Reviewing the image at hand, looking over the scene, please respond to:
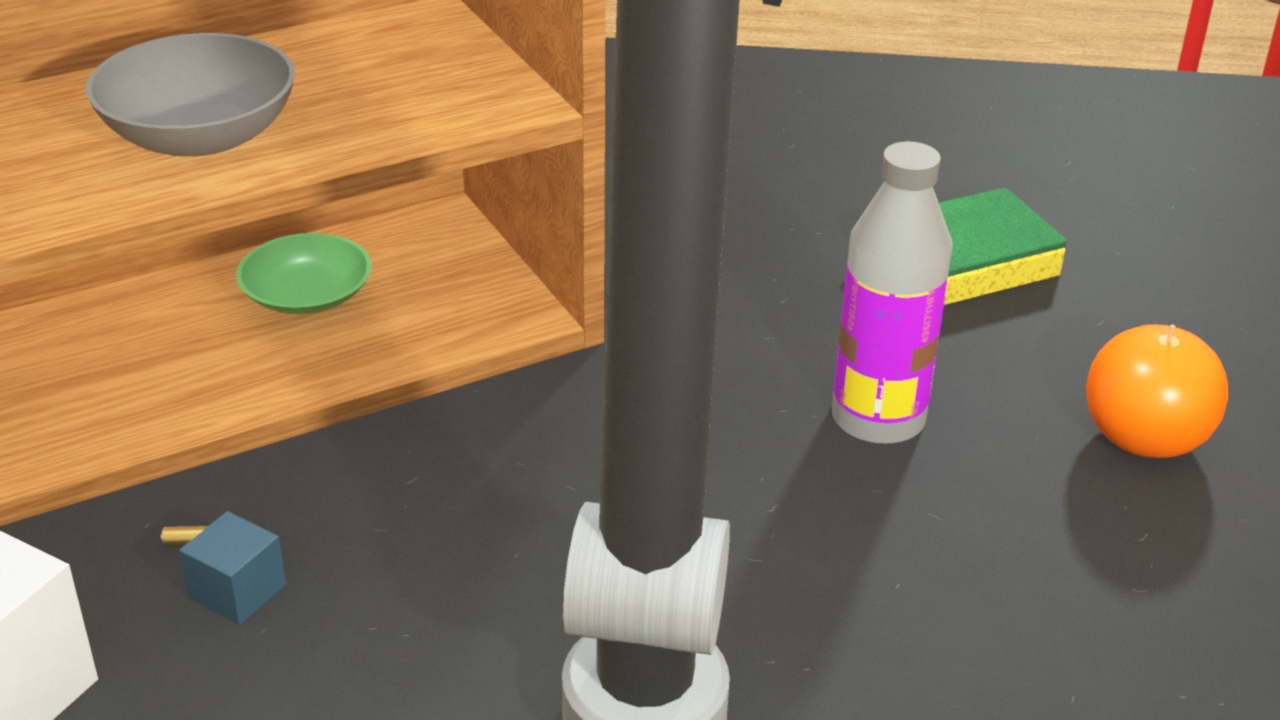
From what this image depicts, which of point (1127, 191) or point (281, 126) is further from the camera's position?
point (1127, 191)

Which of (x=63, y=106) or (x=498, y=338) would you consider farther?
(x=498, y=338)

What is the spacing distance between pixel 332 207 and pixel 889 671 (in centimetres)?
50.9

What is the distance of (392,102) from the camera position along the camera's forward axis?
3.210 feet

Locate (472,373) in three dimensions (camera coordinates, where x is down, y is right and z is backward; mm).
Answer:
(8, -101, -1032)

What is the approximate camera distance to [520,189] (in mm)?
1087

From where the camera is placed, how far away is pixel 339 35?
1.046 m

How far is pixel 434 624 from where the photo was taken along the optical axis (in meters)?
0.873

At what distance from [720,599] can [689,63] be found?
26.4 cm

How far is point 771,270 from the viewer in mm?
1139

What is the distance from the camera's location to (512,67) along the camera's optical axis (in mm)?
1016

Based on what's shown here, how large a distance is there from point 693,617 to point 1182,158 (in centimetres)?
70.4

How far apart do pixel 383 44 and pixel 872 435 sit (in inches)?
14.87

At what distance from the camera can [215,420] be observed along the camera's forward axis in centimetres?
98.1

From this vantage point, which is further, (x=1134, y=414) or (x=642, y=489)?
(x=1134, y=414)

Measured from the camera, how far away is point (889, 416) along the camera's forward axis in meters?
0.983

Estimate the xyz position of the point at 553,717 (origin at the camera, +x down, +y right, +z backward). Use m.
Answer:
(0.173, -0.042, -0.825)
